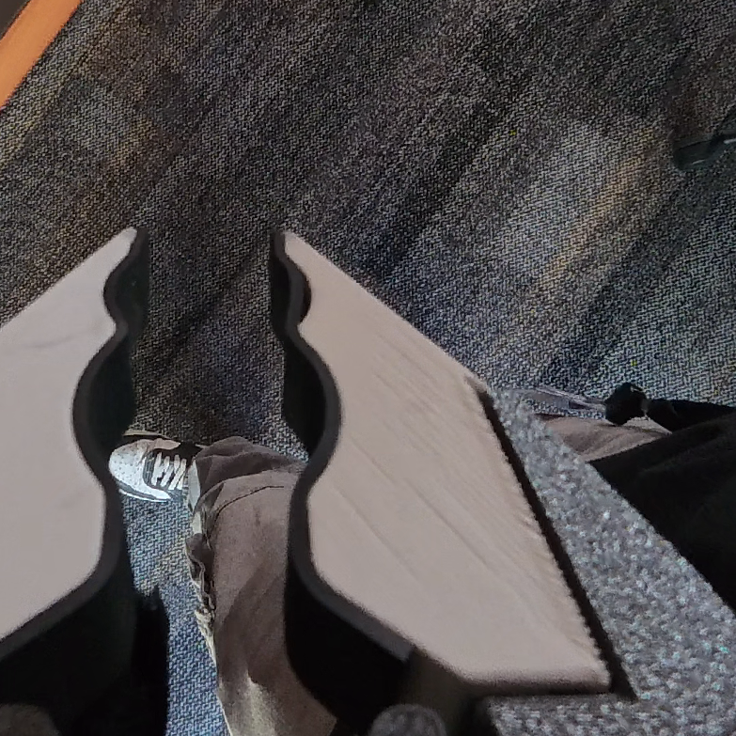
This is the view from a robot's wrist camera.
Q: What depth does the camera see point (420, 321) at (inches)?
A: 53.8in
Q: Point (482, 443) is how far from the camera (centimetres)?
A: 9.2cm
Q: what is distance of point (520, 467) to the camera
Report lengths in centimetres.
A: 9.0cm
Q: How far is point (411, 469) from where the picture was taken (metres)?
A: 0.087m
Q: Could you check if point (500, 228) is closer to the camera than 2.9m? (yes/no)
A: yes
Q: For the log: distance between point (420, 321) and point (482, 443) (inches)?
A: 50.4in
